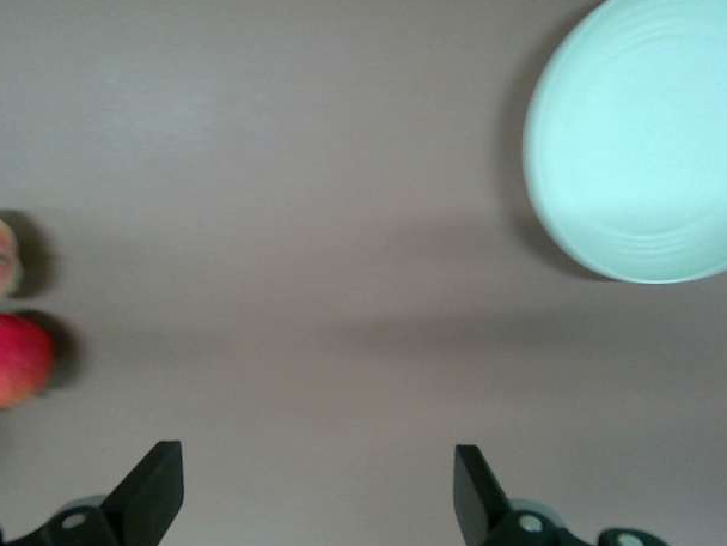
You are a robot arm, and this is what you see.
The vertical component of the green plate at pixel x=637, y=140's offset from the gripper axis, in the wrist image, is 15 centimetres up.
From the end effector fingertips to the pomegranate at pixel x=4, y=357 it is 34 centimetres.
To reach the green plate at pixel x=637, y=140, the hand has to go right.
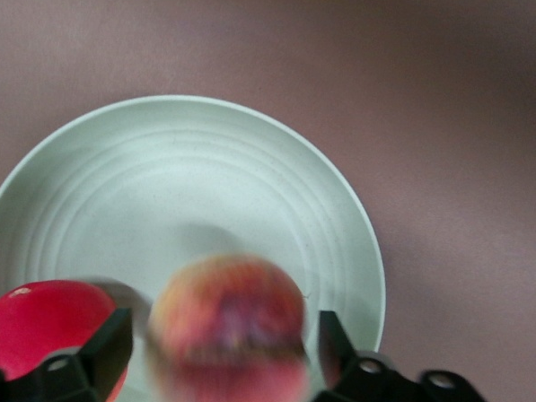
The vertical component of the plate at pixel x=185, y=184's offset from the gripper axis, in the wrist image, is 6 centimetres up.
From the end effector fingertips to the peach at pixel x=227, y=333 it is 3 centimetres.
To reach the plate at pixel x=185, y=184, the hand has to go left.
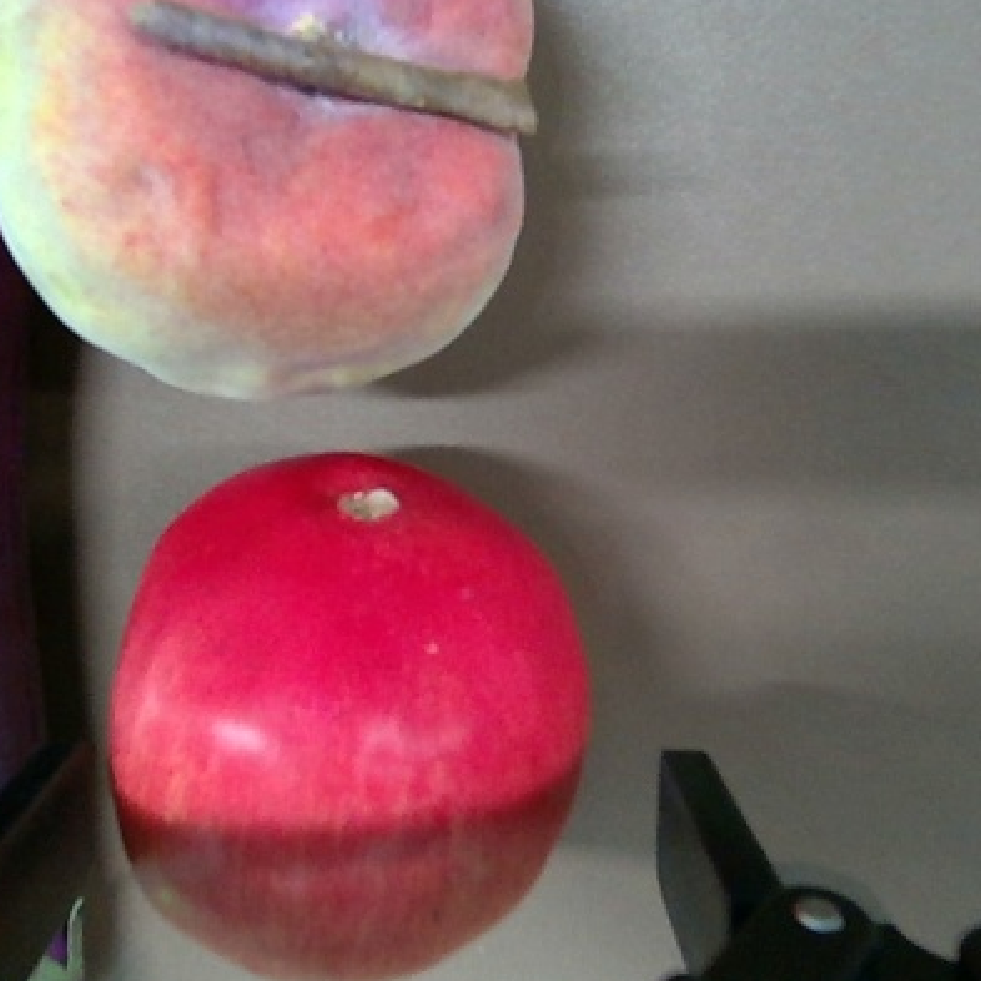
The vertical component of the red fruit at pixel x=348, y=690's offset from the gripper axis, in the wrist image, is 3 centimetres up.
